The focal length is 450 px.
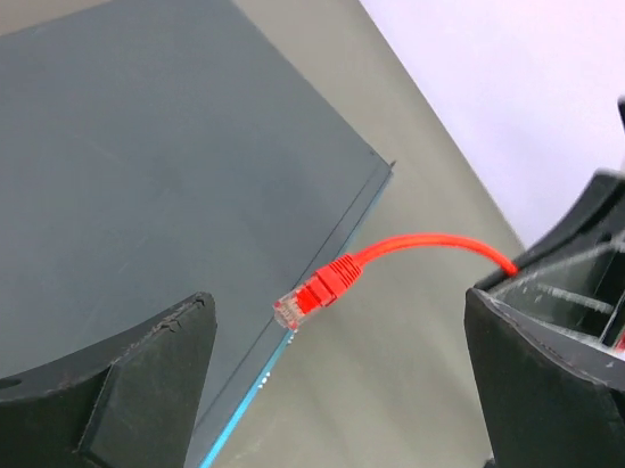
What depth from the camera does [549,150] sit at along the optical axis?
0.651m

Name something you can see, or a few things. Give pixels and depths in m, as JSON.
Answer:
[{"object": "plug", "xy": [297, 305], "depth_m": 0.168}, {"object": "switch", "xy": [137, 175], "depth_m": 0.326}]

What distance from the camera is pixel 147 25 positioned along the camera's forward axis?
1.287ft

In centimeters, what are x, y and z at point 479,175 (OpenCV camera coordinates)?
(28.1, -9.7, 73.5)

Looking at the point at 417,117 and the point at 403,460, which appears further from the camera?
the point at 417,117

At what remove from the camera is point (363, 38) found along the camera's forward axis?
0.689 m

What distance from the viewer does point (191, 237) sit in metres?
0.329

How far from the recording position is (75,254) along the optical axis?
27.9cm

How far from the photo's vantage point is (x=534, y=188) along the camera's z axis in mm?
682

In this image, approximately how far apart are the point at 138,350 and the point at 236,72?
0.380 meters

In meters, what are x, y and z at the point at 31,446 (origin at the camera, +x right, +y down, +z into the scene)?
(-0.040, 0.030, 0.064)

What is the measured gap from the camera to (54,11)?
398mm

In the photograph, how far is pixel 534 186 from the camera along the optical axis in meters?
0.681

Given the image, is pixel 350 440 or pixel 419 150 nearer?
pixel 350 440

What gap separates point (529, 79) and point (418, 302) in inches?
15.27

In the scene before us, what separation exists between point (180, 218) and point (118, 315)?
85 millimetres

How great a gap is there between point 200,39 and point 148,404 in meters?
0.395

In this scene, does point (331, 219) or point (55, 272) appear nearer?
point (55, 272)
